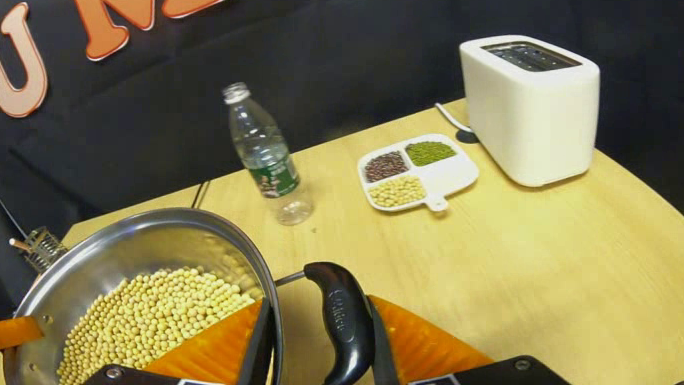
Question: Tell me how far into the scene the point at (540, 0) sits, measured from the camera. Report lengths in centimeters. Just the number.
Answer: 51.3

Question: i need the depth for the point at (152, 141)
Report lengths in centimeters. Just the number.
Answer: 62.2

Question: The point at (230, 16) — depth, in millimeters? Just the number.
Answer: 498

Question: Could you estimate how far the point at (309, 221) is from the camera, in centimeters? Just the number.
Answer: 44.8

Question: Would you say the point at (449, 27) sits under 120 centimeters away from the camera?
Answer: Yep.

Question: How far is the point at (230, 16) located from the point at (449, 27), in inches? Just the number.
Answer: 17.9

